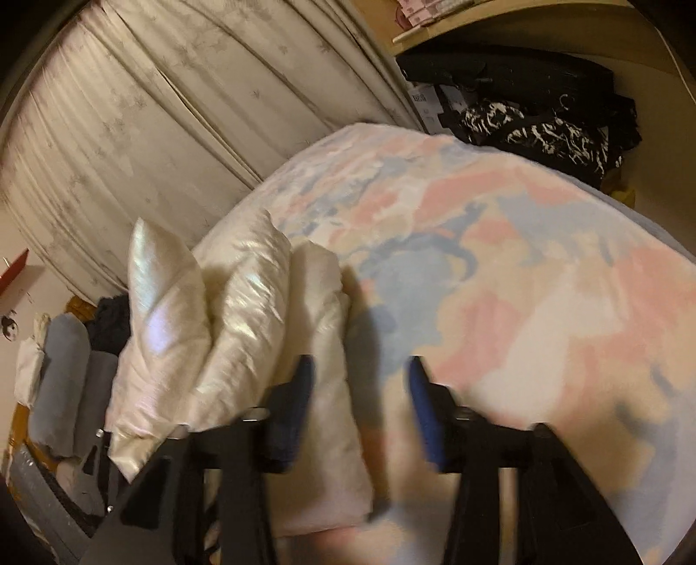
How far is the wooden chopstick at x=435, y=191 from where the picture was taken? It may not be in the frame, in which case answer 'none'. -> none
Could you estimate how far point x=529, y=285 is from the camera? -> 21.0 cm
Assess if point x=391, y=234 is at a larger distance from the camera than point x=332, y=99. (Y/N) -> N
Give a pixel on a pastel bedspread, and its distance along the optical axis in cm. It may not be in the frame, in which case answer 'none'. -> x=522, y=270, 22.3 cm
